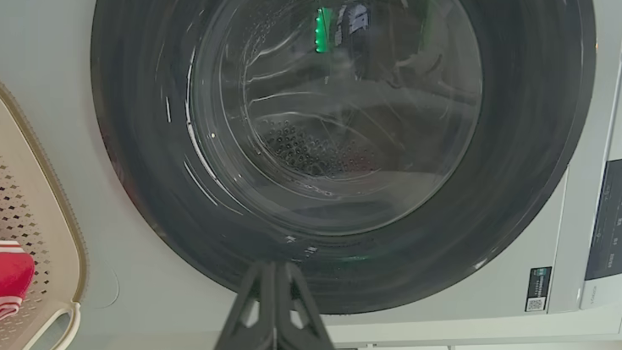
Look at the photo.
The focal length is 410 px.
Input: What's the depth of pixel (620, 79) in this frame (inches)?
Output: 17.3 in
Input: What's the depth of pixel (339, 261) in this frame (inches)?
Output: 19.9 in
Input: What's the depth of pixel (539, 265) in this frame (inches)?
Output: 20.2 in
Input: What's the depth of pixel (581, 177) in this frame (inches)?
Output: 18.6 in
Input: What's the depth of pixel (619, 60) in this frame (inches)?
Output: 17.0 in
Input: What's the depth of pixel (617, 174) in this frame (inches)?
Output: 18.7 in
